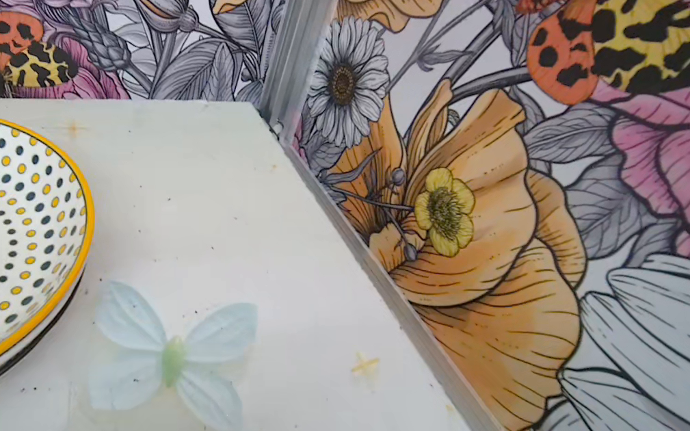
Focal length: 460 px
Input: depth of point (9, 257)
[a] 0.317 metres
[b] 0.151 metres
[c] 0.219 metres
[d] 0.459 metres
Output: c
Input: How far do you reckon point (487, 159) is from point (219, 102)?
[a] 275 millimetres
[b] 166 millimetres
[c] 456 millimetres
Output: a
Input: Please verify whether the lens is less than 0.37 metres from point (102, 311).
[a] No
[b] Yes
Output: b
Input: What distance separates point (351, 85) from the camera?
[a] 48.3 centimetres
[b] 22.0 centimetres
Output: a
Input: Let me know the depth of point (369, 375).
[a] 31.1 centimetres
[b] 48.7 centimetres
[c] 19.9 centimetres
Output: a
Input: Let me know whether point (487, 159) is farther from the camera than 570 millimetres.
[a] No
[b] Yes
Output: a
